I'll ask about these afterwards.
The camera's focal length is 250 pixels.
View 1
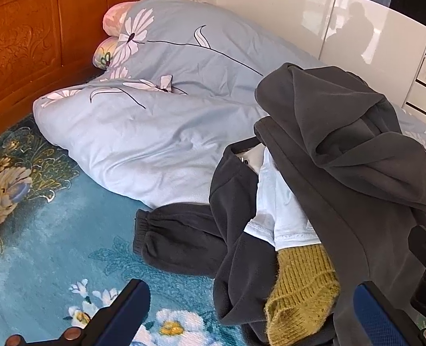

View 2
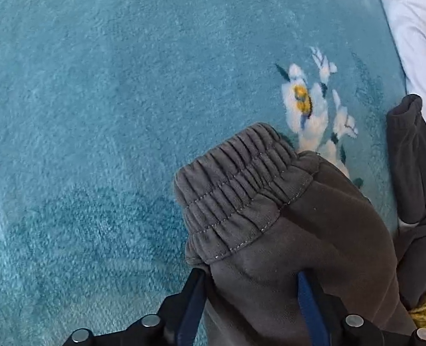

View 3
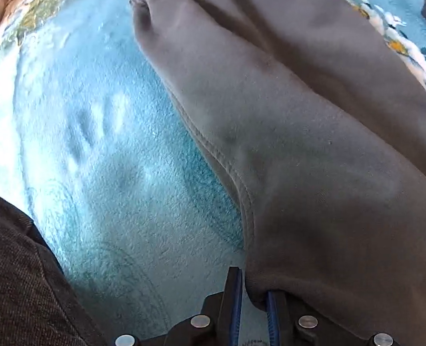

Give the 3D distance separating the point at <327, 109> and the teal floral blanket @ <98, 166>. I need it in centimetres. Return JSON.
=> {"result_cm": 16.8}
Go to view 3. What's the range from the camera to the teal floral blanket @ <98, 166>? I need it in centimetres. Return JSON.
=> {"result_cm": 18.2}
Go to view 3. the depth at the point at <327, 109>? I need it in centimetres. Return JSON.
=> {"result_cm": 12.6}
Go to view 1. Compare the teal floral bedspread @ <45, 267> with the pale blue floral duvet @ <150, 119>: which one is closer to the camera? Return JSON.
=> {"result": "teal floral bedspread"}
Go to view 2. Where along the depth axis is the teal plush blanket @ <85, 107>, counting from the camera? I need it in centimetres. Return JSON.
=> {"result_cm": 11.3}
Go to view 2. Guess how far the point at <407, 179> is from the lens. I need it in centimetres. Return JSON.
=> {"result_cm": 22.9}
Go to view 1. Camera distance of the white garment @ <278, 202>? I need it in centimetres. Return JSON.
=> {"result_cm": 29.5}
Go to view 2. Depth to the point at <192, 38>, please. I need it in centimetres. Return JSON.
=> {"result_cm": 13.7}
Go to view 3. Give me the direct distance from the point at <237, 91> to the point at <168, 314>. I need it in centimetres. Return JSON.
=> {"result_cm": 15.0}
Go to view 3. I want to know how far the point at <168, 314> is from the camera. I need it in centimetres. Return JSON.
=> {"result_cm": 14.7}
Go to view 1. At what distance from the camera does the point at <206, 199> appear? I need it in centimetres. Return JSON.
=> {"result_cm": 39.7}
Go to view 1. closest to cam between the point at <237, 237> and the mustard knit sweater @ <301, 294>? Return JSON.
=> {"result": "mustard knit sweater @ <301, 294>"}
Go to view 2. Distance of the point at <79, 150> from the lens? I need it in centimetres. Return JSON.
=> {"result_cm": 11.2}
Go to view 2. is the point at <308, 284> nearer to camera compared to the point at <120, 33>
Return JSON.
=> {"result": true}
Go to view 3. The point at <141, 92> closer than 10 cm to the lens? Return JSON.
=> {"result": false}
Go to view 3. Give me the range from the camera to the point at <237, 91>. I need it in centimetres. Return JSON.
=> {"result_cm": 14.0}
